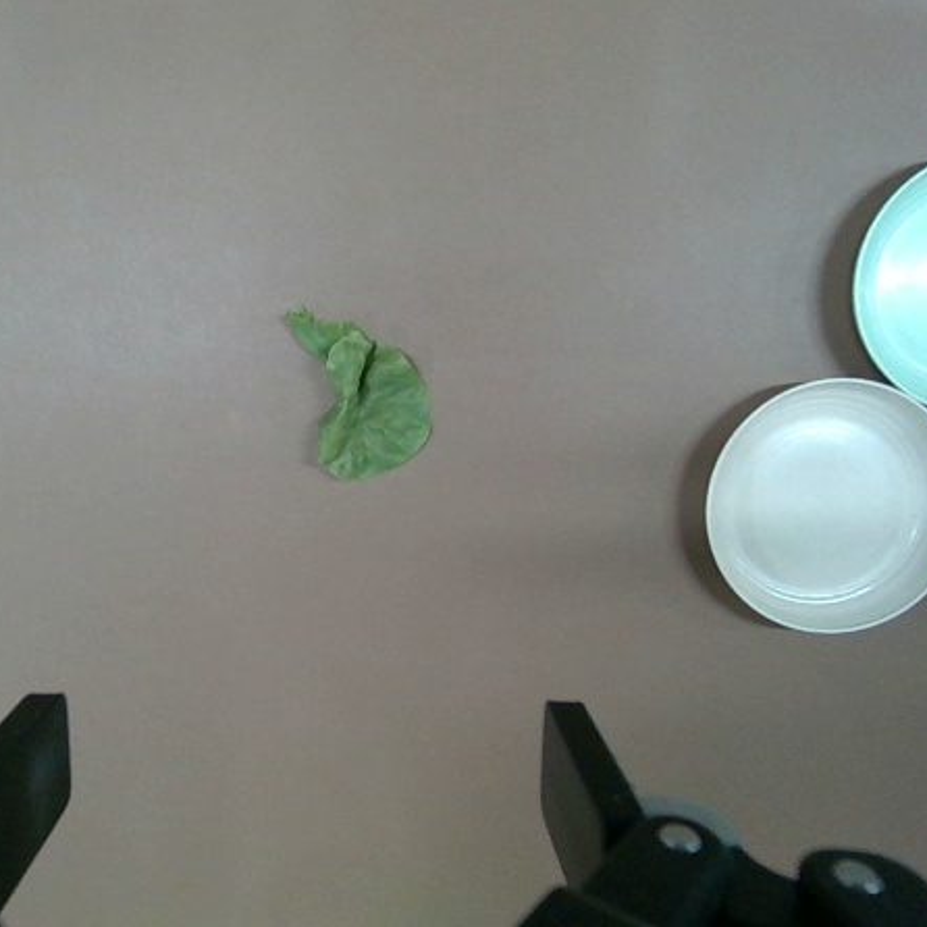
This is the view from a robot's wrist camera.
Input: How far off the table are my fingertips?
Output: The tips are 47.8 cm up.
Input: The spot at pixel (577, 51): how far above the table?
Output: Its height is 0.0 cm.
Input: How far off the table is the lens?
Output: The camera is at 63.5 cm.
